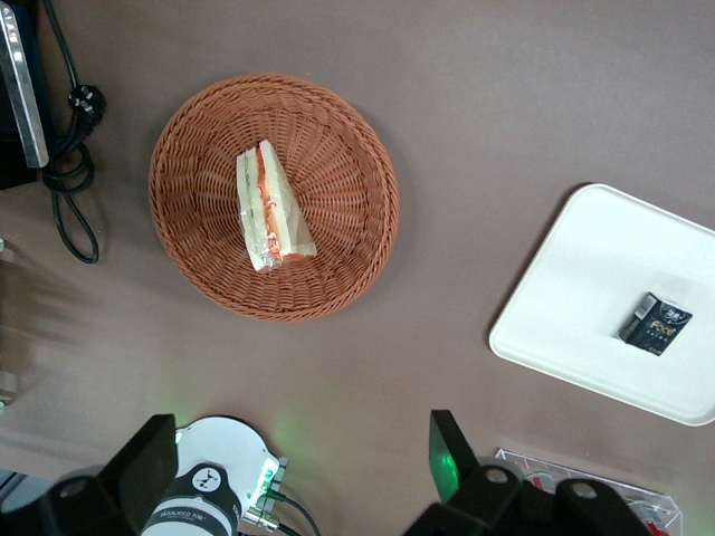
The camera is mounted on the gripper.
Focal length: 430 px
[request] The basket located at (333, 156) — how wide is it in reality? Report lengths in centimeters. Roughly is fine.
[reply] about 29 cm
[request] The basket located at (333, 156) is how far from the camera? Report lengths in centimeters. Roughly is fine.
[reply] about 51 cm
